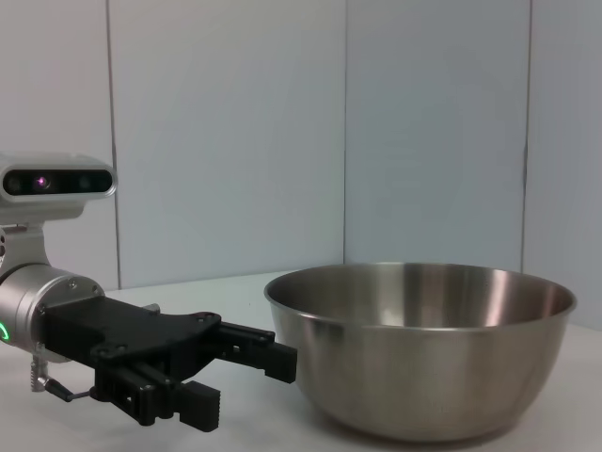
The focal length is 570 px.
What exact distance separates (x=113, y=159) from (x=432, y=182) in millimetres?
461

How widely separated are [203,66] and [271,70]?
0.12 meters

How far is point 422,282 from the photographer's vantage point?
492mm

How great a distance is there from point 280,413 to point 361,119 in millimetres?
646

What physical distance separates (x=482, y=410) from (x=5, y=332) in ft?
0.95

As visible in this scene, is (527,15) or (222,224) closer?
(527,15)

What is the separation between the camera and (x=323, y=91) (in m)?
0.98

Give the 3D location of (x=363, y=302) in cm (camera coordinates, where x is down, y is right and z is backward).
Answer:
(6.6, 4.9, -49.9)

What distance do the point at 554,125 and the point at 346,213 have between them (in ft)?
1.45

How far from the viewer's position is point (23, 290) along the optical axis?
1.134 feet

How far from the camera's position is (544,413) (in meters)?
0.42

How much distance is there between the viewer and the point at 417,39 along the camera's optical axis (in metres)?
0.84

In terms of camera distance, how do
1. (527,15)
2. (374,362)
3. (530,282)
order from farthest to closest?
1. (527,15)
2. (530,282)
3. (374,362)

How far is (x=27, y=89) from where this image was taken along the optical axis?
0.75m

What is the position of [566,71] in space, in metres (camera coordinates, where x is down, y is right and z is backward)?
(-0.172, 0.285, -0.633)

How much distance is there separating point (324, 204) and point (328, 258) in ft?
0.32

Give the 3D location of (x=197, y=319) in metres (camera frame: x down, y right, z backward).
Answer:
(0.056, -0.067, -0.348)

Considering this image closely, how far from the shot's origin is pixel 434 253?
840 millimetres

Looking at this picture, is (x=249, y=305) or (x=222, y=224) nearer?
(x=249, y=305)

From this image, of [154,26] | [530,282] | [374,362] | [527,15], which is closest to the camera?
[374,362]

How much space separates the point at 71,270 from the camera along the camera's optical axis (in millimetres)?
806

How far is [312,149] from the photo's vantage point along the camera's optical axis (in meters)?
0.99
